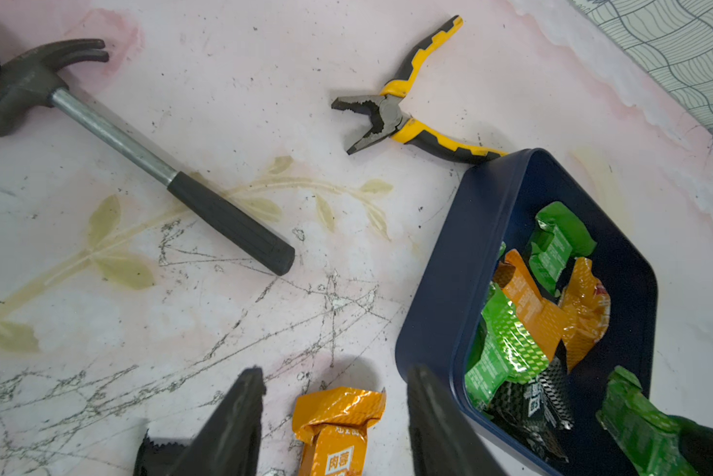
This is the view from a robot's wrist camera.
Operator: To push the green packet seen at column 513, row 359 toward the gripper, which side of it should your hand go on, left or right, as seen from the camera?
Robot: right
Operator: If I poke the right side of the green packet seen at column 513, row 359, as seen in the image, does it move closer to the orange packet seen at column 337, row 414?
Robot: yes
